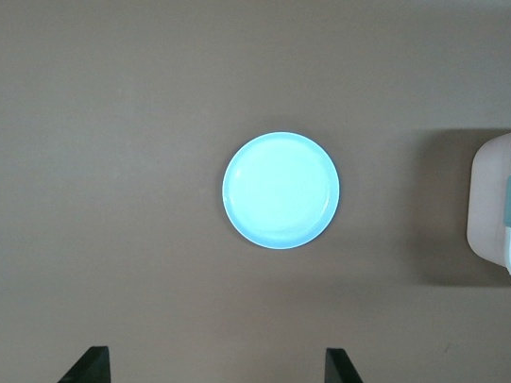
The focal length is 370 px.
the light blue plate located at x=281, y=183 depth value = 594 mm
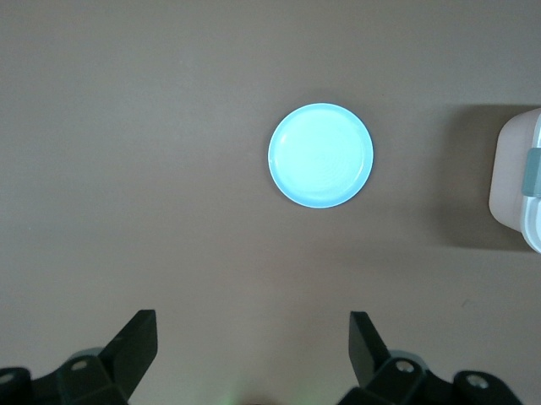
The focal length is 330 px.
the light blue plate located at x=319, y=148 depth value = 594 mm
